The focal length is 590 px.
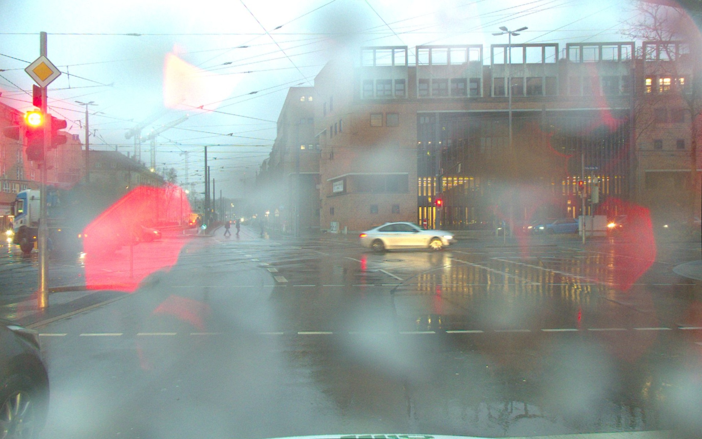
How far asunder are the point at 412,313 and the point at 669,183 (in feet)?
263

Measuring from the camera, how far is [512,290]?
42065 mm

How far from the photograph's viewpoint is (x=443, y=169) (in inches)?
2297

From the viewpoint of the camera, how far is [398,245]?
1108 inches

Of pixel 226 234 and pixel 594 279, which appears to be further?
pixel 226 234

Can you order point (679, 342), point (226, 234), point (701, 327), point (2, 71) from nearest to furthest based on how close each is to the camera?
point (679, 342), point (701, 327), point (2, 71), point (226, 234)

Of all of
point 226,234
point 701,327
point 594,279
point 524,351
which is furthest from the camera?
point 226,234

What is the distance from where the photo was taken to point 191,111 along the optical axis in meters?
11.3

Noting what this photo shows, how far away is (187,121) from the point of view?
11229mm

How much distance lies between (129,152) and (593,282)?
438 inches

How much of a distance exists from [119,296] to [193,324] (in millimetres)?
4108

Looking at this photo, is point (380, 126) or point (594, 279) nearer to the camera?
point (594, 279)

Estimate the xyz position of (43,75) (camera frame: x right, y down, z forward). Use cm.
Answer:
(-542, -231, 1021)

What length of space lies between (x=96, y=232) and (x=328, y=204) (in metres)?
49.7

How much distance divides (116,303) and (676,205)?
67354mm

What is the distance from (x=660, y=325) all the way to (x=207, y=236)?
51.5m

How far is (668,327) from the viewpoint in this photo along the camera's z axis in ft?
28.0

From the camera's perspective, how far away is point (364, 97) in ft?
220

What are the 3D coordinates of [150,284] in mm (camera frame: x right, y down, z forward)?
(-4696, 1481, 13430)

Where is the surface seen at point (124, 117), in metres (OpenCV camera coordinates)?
(-4.27, -1.72, 10.86)

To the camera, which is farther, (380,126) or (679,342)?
(380,126)

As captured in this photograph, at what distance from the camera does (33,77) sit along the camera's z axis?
10.1 m

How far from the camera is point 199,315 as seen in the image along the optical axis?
9.36m
